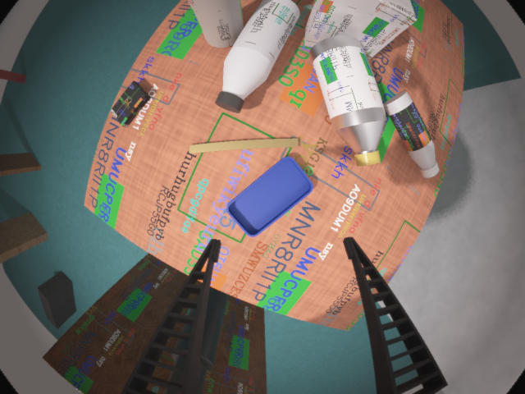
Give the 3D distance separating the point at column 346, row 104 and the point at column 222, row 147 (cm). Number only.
14.6
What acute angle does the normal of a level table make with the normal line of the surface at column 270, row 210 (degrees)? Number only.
0
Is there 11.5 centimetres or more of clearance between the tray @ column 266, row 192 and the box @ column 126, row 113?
yes
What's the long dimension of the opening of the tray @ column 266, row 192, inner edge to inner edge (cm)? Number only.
9.6
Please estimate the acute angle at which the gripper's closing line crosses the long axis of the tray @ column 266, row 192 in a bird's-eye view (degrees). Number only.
39
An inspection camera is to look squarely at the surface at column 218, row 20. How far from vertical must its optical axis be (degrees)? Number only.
90
